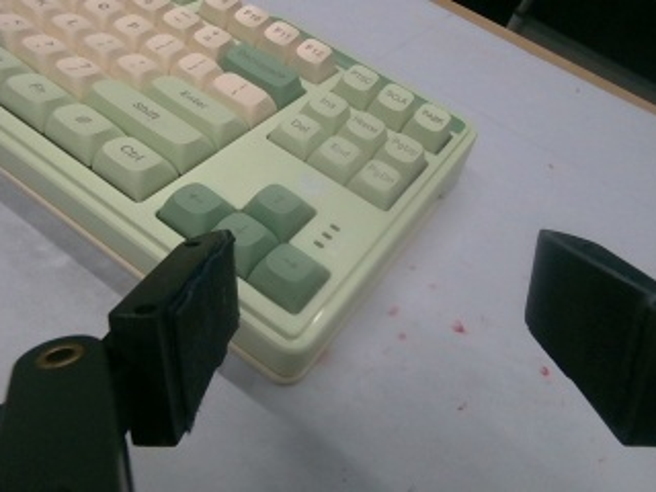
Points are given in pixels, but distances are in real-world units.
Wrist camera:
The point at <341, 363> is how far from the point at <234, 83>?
About 12.2 centimeters
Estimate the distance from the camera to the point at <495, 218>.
About 22.5 centimeters
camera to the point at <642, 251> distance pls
About 23.9 centimeters
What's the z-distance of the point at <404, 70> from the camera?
About 30.6 centimeters
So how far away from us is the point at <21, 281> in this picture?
About 14.5 centimeters
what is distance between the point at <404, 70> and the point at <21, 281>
About 25.8 centimeters
